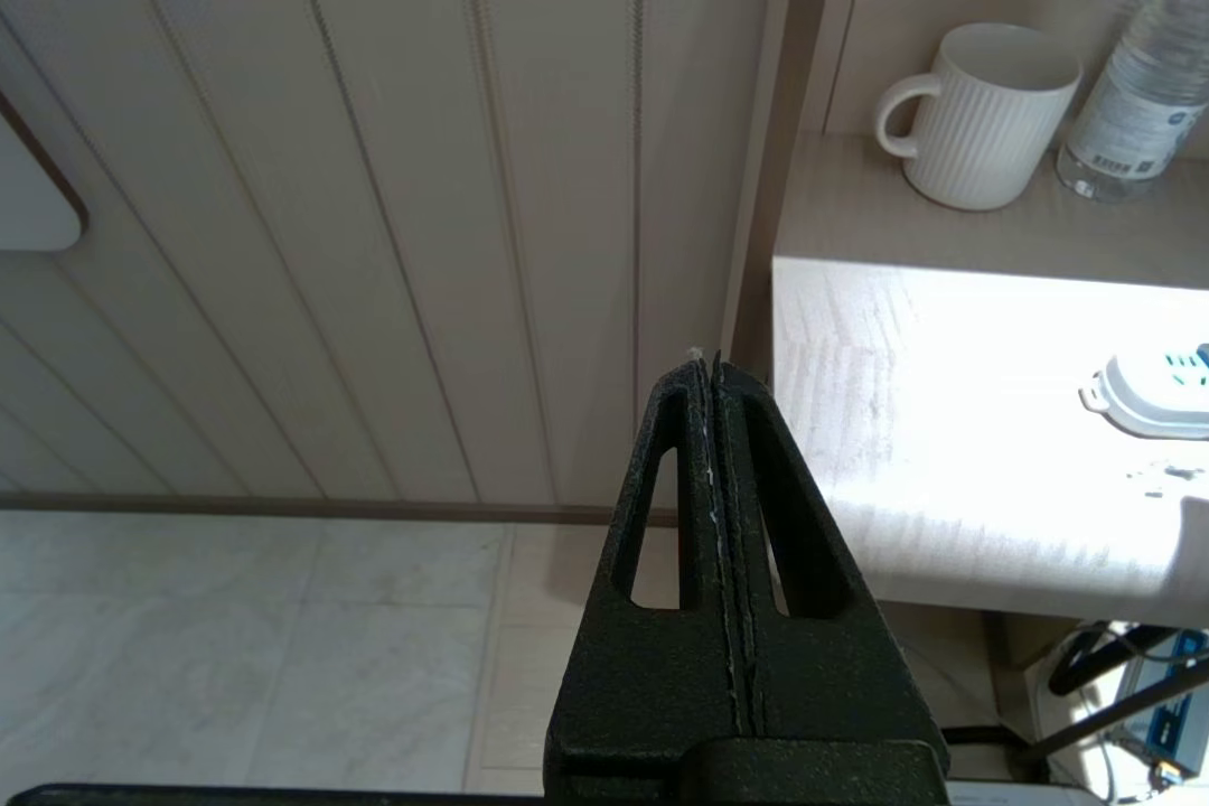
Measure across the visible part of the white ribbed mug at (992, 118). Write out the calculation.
Actual size ~ 11.2 cm
Endpoints: (910, 77), (1047, 146)
Size in the image = sqrt((1047 - 910)**2 + (146 - 77)**2) = 153 px
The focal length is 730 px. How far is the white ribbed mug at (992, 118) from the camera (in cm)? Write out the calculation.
Depth = focal length * actual size / size in the image = 730 * 11.2 / 153 = 53.4 cm
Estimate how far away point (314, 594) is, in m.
1.177
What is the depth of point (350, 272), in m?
0.810
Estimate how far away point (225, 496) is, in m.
1.256
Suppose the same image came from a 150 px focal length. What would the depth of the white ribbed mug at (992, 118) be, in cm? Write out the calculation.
Depth = focal length * actual size / size in the image = 150 * 11.2 / 153 = 11.0 cm
